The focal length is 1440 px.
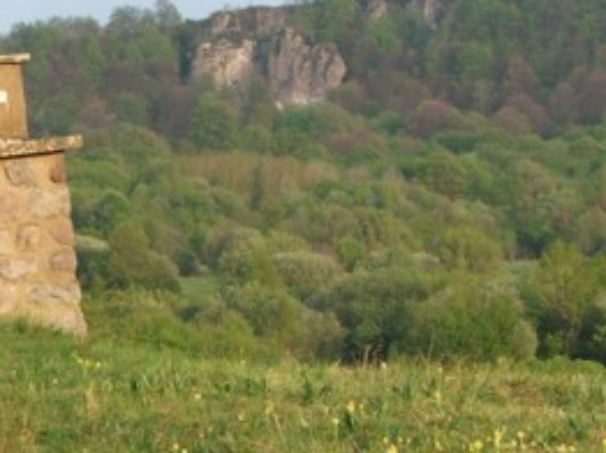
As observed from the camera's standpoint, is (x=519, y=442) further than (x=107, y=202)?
No

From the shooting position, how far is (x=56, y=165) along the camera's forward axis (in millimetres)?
13226

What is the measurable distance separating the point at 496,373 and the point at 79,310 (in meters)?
4.35

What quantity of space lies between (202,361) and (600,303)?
148ft

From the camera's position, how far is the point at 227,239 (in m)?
78.1

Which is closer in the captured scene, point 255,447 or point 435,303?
point 255,447

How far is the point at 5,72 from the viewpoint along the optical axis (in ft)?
43.7

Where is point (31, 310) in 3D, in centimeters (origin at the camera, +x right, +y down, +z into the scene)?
(-244, 76, 1290)

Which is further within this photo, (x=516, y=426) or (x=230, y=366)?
(x=230, y=366)

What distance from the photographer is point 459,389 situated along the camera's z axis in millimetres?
9913

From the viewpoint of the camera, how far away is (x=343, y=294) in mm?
62576

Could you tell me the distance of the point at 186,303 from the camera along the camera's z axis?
59315 millimetres

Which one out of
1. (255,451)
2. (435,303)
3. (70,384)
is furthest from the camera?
(435,303)

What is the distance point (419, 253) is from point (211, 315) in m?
23.9

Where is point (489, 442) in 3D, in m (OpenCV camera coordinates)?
(1.03, 1.20, 7.98)

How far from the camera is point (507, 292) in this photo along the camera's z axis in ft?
196

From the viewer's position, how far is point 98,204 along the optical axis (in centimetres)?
7913

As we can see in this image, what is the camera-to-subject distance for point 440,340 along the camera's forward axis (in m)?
45.1

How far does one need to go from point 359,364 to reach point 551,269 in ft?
155

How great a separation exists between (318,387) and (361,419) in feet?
4.13

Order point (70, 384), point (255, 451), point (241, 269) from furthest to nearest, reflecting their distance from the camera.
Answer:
point (241, 269) > point (70, 384) > point (255, 451)

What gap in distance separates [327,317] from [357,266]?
10264 millimetres

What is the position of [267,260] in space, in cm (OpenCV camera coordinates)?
(-168, 158, 6759)
